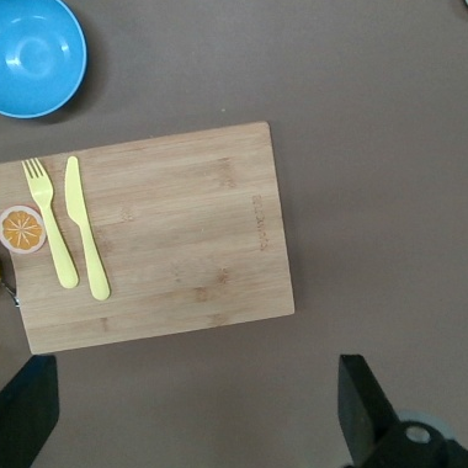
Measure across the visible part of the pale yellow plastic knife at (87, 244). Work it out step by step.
Actual span ≈ 16.8 cm
Edge pixels: (67, 163), (101, 300)
Apparent span = sqrt((101 - 67)^2 + (300 - 163)^2) = 141 px
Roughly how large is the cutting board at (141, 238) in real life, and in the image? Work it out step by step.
Actual span ≈ 32.3 cm
Edge pixels: (11, 259), (281, 217)
Apparent span = sqrt((281 - 11)^2 + (259 - 217)^2) = 273 px
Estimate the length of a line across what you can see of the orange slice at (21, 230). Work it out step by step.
Actual span ≈ 5.6 cm
Edge pixels: (21, 206), (21, 253)
Apparent span = 253 - 206 = 47 px
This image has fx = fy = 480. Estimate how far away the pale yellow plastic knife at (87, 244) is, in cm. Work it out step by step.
Depth = focal length * actual span / apparent span = 480 * 16.8 / 141 = 57.2 cm
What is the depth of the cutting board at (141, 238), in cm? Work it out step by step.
Depth = focal length * actual span / apparent span = 480 * 32.3 / 273 = 56.8 cm
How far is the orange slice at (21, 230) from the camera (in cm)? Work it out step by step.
Depth = focal length * actual span / apparent span = 480 * 5.6 / 47 = 57.2 cm
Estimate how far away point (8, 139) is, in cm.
55.2
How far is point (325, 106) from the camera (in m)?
0.559
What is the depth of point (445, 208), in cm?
58.4
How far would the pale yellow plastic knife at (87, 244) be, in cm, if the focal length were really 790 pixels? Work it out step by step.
Depth = focal length * actual span / apparent span = 790 * 16.8 / 141 = 94.1 cm
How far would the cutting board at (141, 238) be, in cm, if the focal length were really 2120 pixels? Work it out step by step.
Depth = focal length * actual span / apparent span = 2120 * 32.3 / 273 = 250.8 cm
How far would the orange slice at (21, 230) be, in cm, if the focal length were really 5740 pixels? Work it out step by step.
Depth = focal length * actual span / apparent span = 5740 * 5.6 / 47 = 683.9 cm
